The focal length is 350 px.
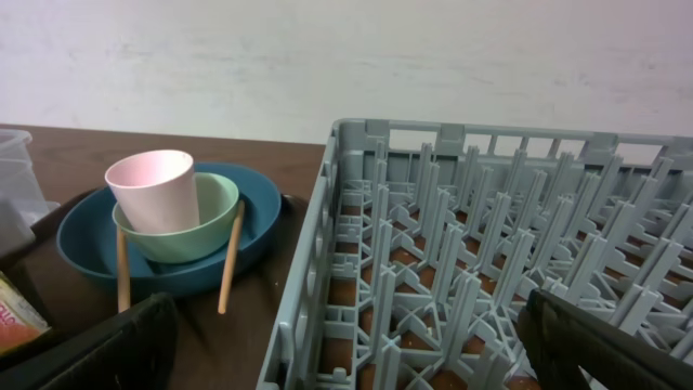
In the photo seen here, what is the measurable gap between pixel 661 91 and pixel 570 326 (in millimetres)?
686

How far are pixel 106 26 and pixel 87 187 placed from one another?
0.272m

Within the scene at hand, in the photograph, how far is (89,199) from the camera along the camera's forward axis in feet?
1.157

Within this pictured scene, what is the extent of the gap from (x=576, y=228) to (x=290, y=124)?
17.49 inches

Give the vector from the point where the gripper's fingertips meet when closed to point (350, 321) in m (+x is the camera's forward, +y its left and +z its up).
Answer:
(0.190, -0.006, -0.069)

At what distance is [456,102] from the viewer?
0.578 m

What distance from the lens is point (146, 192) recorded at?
29.9cm

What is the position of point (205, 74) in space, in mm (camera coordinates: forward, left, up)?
(577, 228, 197)

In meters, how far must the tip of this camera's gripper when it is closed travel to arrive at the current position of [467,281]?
0.151

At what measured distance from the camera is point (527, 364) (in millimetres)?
254

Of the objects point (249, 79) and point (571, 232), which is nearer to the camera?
point (571, 232)

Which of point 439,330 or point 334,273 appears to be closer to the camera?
point 439,330

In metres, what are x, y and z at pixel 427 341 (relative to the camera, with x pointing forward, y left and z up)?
(0.271, -0.065, -0.115)

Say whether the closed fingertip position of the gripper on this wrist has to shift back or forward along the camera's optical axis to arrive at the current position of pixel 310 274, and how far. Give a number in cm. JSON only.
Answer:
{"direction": "forward", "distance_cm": 13.2}

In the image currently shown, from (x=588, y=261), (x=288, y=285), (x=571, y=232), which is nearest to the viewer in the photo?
(x=288, y=285)

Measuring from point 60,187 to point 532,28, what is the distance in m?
0.703

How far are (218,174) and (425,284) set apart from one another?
24.6cm

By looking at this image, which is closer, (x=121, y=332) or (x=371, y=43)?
(x=121, y=332)

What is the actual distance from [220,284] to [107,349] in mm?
256

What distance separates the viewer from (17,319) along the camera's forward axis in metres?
0.274

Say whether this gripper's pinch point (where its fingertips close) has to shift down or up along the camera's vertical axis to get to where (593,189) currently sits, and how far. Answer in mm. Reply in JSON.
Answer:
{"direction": "up", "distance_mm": 40}

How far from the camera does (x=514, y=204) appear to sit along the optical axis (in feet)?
1.409

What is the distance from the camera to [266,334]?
0.284m

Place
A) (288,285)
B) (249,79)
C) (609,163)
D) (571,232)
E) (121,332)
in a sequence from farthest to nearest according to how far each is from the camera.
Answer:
(249,79) → (609,163) → (571,232) → (288,285) → (121,332)

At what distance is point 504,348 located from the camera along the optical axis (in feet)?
0.861

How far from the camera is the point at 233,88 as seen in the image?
0.586 meters

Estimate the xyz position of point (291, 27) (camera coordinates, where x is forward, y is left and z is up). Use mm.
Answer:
(534, 79, 253)
